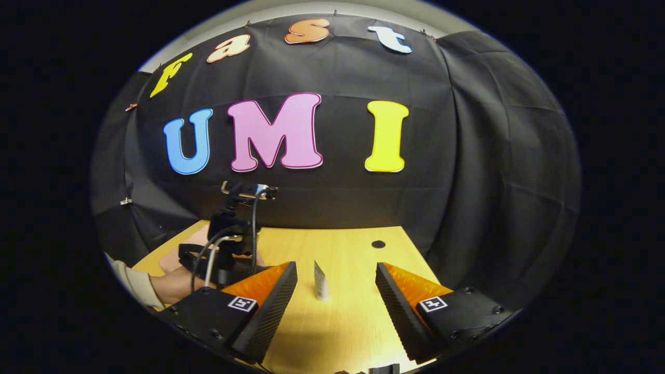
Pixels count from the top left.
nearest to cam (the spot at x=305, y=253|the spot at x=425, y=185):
the spot at x=305, y=253
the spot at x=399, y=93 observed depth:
506 mm
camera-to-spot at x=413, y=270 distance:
433 mm
